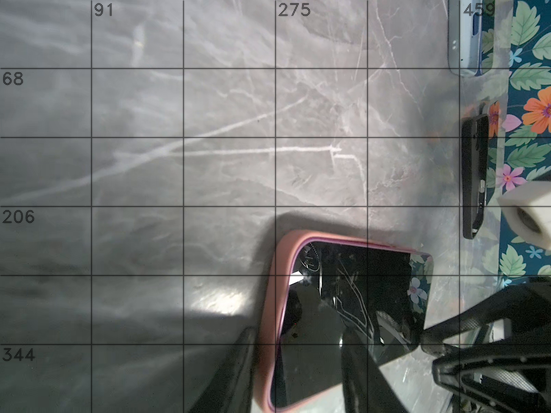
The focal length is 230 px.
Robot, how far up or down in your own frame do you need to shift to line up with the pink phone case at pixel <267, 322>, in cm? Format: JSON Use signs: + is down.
{"down_cm": -0.6}

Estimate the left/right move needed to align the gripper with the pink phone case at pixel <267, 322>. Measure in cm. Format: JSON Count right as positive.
{"right_cm": -1.2}

